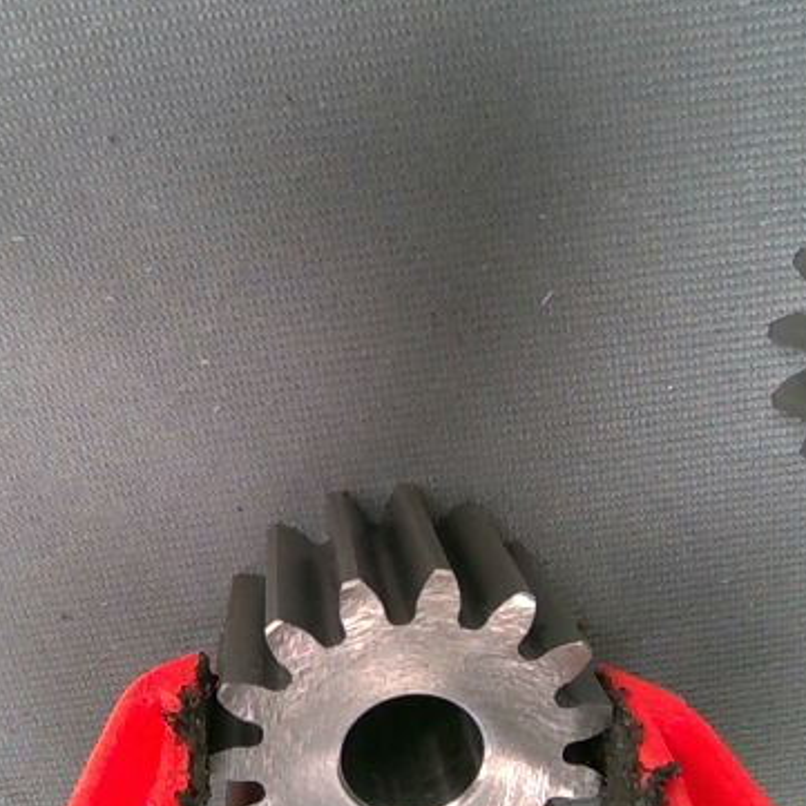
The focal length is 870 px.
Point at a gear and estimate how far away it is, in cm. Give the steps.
Location: (396, 666)
Endpoints: (217, 692), (608, 706)
Span in the image = √((608 - 217)² + (706 - 692)²) = 391 px
True span ≈ 3.8 cm
Distance from the camera = focal length · true span / span in the image = 870 · 3.8 / 391 = 8.5 cm
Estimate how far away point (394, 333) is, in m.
0.099
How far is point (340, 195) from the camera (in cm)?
9.3
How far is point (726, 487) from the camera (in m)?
0.108
